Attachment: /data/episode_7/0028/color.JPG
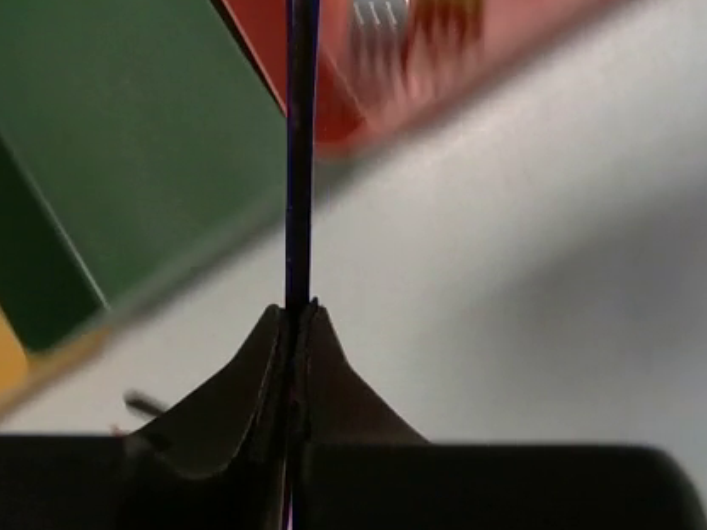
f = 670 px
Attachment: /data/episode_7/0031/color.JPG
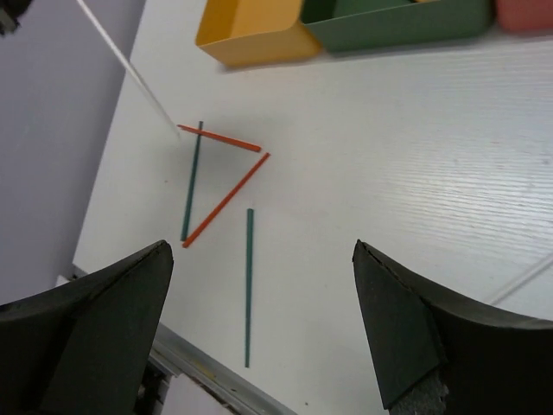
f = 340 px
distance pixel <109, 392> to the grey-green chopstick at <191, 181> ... 44.2 cm.
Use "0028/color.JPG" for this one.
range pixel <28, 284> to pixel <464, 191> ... 22.4 cm.
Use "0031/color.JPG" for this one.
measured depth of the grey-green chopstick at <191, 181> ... 51.7 cm.
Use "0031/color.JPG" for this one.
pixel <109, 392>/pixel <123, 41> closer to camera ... Pixel <109, 392>.
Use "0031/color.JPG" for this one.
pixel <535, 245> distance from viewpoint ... 25.7 cm.
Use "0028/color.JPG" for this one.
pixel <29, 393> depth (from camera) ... 40.3 cm.
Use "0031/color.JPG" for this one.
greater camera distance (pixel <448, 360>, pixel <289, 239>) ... Pixel <289, 239>.
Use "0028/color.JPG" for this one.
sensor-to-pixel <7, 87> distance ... 35.5 cm.
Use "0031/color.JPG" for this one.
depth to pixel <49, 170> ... 67.6 cm.
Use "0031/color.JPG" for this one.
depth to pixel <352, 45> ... 38.1 cm.
